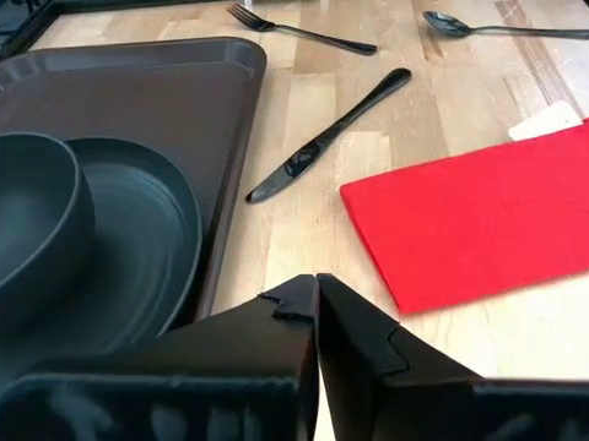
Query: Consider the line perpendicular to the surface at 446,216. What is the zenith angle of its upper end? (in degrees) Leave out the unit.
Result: 2
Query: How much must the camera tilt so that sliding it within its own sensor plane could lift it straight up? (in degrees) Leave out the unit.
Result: 51
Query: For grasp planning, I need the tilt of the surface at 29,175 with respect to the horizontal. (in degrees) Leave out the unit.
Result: 53
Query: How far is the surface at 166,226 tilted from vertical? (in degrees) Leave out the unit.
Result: 75
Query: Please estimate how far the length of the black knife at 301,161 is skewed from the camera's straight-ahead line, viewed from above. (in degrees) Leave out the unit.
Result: 45
